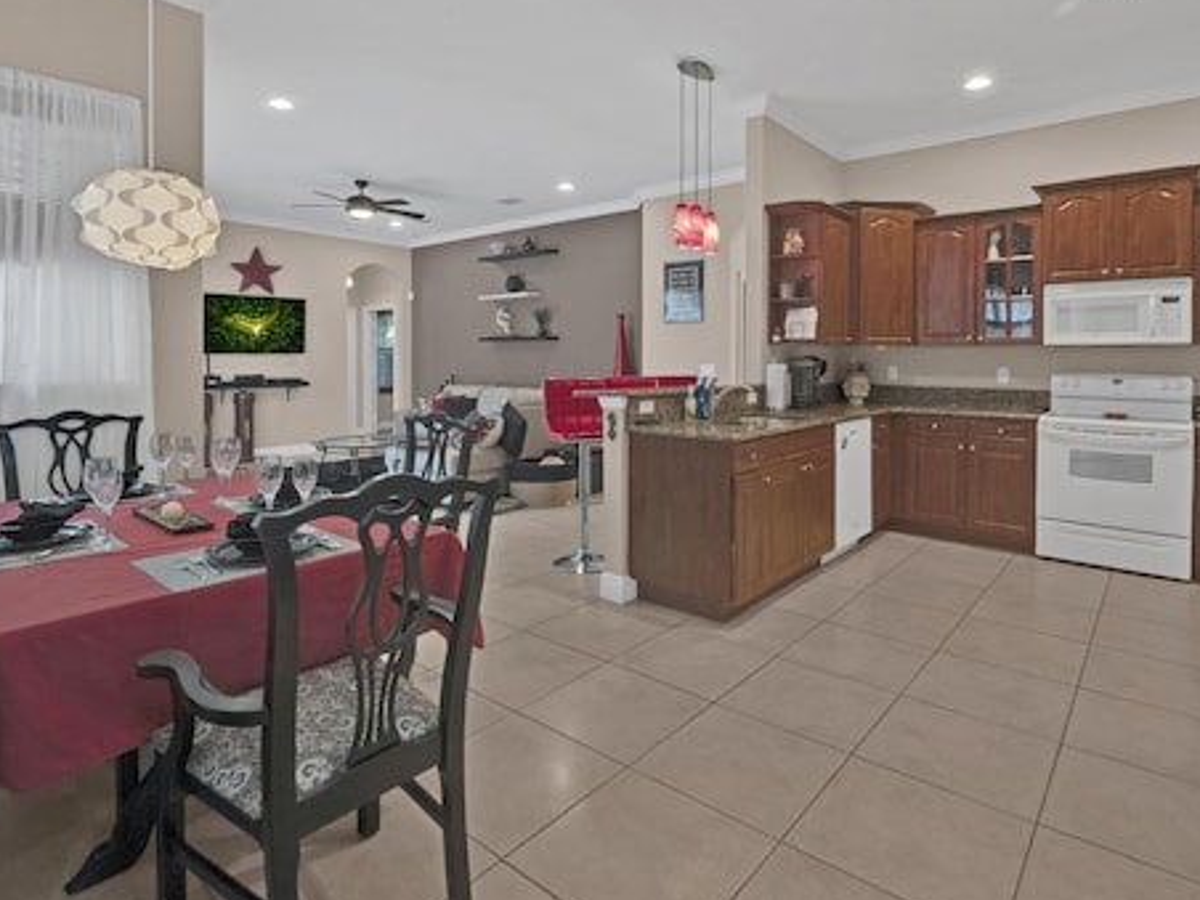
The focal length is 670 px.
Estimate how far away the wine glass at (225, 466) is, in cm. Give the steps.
Opposite edges: (225, 436), (225, 495)
Physical span: about 20.9 cm
Span in the image = 495 - 436 = 59 px
Distance = focal length * physical span / span in the image = 670 * 20.9 / 59 = 237.3 cm
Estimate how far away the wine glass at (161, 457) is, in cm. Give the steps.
Opposite edges: (159, 431), (166, 485)
Physical span: about 19.8 cm
Span in the image = sqrt((166 - 159)^2 + (485 - 431)^2) = 54 px
Distance = focal length * physical span / span in the image = 670 * 19.8 / 54 = 245.7 cm
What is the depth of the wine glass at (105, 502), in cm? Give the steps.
Opposite edges: (105, 456), (105, 537)
Physical span: about 23.2 cm
Span in the image = 537 - 456 = 81 px
Distance = focal length * physical span / span in the image = 670 * 23.2 / 81 = 191.9 cm
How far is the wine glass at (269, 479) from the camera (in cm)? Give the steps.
Opposite edges: (267, 450), (267, 510)
Physical span: about 19.3 cm
Span in the image = 510 - 450 = 60 px
Distance = focal length * physical span / span in the image = 670 * 19.3 / 60 = 215.5 cm
